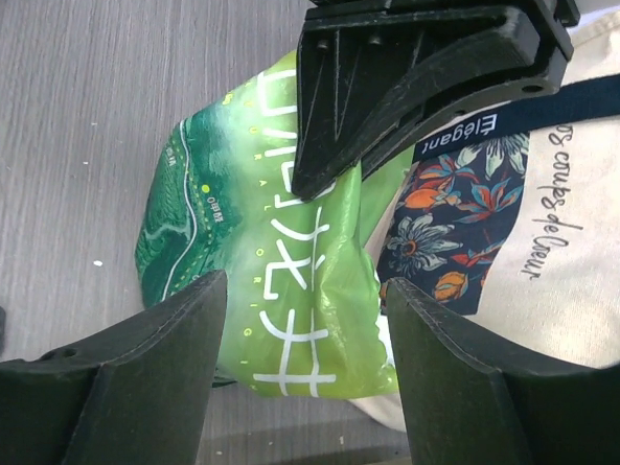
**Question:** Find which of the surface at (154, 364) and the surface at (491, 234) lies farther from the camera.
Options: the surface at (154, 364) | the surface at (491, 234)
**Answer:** the surface at (491, 234)

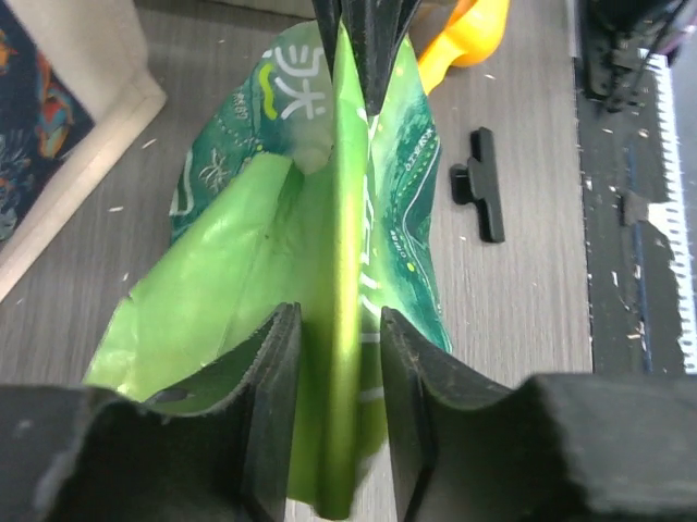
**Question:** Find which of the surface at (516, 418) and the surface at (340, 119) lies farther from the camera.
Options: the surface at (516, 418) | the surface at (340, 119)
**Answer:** the surface at (340, 119)

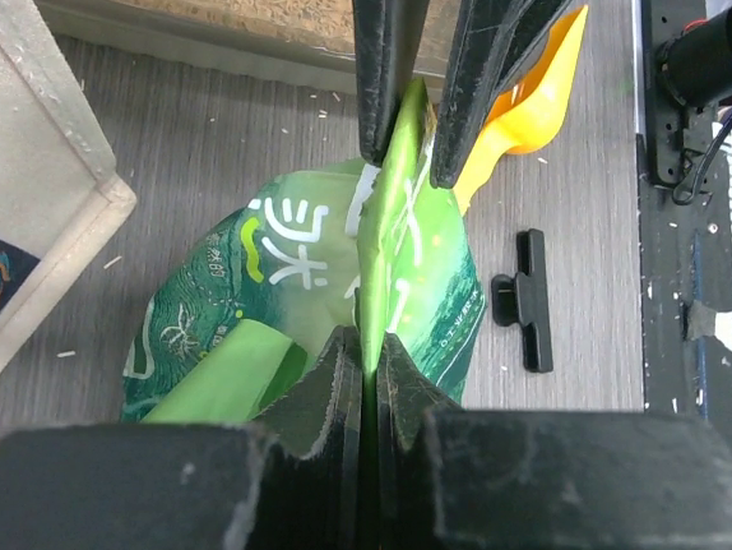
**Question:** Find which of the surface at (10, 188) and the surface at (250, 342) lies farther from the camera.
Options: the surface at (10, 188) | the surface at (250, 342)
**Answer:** the surface at (10, 188)

